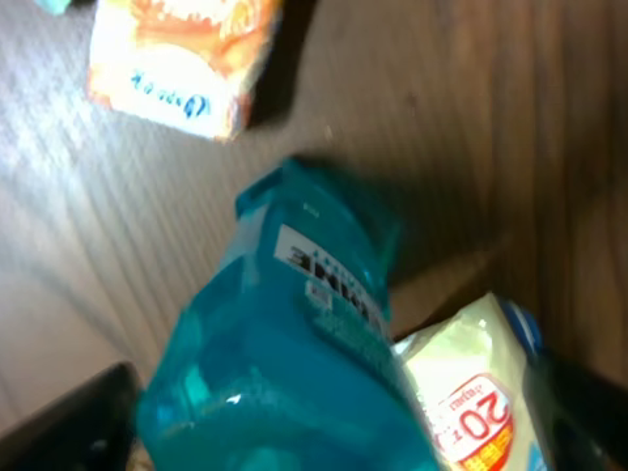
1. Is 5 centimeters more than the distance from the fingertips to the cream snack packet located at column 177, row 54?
No
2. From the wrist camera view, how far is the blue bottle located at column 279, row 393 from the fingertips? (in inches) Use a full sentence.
Distance from the claw tips to the blue bottle located at column 279, row 393 is estimated at 1.0 inches.
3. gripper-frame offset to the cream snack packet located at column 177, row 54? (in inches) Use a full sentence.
Move the gripper 1.8 inches left, 2.6 inches up and 2.9 inches forward.
